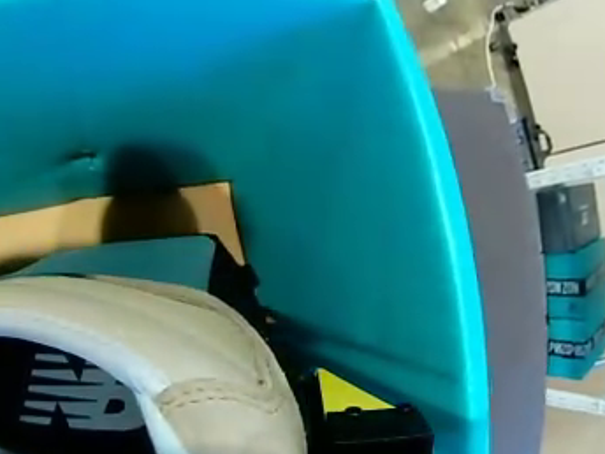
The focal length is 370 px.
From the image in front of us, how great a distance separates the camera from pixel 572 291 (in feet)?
3.158

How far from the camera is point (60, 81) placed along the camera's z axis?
0.069 m

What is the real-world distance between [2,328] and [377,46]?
112 mm

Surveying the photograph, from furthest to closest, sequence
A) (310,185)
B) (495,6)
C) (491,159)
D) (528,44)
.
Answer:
(495,6) > (528,44) > (491,159) > (310,185)

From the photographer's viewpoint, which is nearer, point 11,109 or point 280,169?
point 11,109

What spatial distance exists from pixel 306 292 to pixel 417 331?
0.059m

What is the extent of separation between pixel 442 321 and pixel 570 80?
81.66 inches

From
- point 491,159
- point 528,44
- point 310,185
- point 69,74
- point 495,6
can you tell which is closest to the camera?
point 69,74

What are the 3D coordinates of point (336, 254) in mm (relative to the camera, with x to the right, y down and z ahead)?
(11, 8, 115)

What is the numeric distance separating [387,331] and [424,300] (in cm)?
2.0

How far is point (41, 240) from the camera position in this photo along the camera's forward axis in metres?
0.145

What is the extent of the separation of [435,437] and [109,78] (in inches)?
4.88

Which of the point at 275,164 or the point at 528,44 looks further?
the point at 528,44

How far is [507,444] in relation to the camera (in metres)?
0.300

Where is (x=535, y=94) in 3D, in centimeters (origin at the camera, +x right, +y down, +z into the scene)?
(129.2, -73.8, 166.2)

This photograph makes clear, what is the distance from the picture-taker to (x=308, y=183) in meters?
0.120

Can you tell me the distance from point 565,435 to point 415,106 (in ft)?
6.438

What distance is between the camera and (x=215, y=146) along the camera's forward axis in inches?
5.57

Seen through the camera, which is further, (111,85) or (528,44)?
(528,44)

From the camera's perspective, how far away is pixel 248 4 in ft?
0.224

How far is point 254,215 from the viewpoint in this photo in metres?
0.172

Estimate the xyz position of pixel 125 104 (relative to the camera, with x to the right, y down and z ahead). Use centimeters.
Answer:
(-4.9, -3.5, 9.2)

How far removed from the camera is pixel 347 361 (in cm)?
12.3
